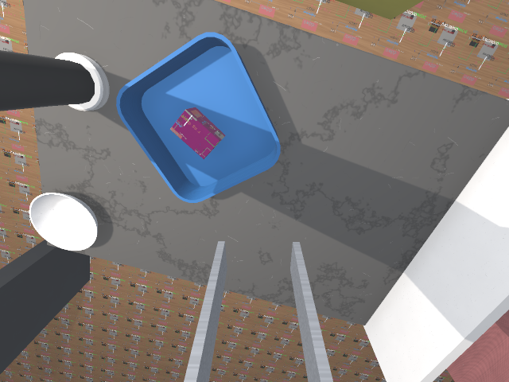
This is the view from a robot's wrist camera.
1. Identify whether the end effector should move up or down in the wrist image to point at the bin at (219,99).
up
2. Identify whether the end effector should move up or down in the wrist image to point at the surface at (390,108).
up
3. Measure the sideways offset of the bin from the jaws.
left by 2.8 in
4. Is the box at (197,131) on the gripper's line, within 2 in?
no
5. how far do I still have to push forward to be even with the box
10.8 in
